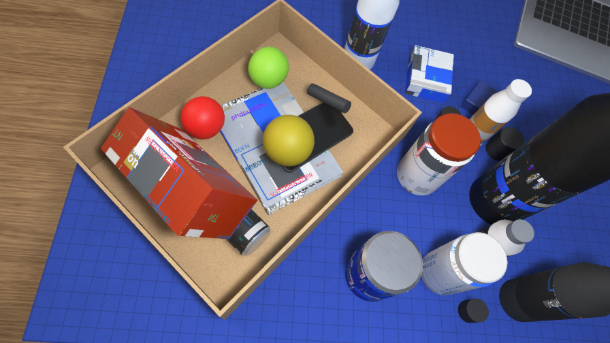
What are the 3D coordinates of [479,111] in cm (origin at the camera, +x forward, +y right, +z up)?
(60.9, 27.0, 9.2)

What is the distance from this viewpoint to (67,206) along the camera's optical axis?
558 millimetres

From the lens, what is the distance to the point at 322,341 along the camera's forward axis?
1.717ft

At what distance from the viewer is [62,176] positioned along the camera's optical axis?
1375 mm

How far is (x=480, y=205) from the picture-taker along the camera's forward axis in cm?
60.3

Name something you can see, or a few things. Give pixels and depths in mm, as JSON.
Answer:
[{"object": "ball", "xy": [288, 140], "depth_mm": 515}, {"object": "jar", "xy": [464, 264], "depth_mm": 457}, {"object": "cylinder", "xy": [329, 98], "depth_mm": 623}, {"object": "box", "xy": [429, 74], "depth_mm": 678}]

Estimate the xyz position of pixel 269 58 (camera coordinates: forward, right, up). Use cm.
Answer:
(59.6, -5.3, 17.0)

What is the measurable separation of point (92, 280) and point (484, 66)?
73.8cm

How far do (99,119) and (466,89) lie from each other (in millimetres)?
624

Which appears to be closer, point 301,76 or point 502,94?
point 502,94

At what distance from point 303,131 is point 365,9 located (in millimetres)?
215

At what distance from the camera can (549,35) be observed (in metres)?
0.772

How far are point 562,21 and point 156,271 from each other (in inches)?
34.57

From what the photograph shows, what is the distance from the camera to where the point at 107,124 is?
540 millimetres

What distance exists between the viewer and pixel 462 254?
0.461 metres

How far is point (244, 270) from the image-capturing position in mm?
546

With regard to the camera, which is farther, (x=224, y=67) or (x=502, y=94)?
(x=224, y=67)

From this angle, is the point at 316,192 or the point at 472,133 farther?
the point at 316,192
